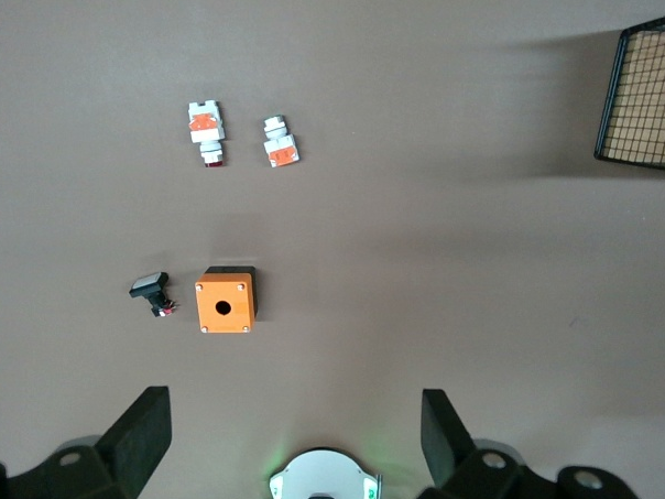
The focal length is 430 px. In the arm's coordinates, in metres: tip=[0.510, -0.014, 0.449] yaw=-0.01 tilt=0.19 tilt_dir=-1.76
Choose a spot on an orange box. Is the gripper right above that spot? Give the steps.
Orange box: at (227, 301)
Spot straight below the gripper: (325, 207)
Gap right in the picture ~ -0.136 m
Gap up in the picture ~ -0.118 m
Picture right, in the arm's axes = (cos(yaw), sin(yaw)) = (cos(-0.01), sin(-0.01)) = (1.000, -0.010)
Picture up, in the arm's axes = (-sin(yaw), cos(yaw)) = (0.010, 1.000)
Move = gap right * picture right + gap up * picture up = -0.136 * (1.000, -0.010) + (-0.118) * (0.010, 1.000) = (-0.137, -0.117) m
New position = tip + move = (0.510, -0.014) + (-0.137, -0.117) = (0.373, -0.131) m
Length of the move = sqrt((-0.137)**2 + (-0.117)**2) = 0.180 m
Lined up (within 0.02 m)? 0.180 >= 0.02, so no
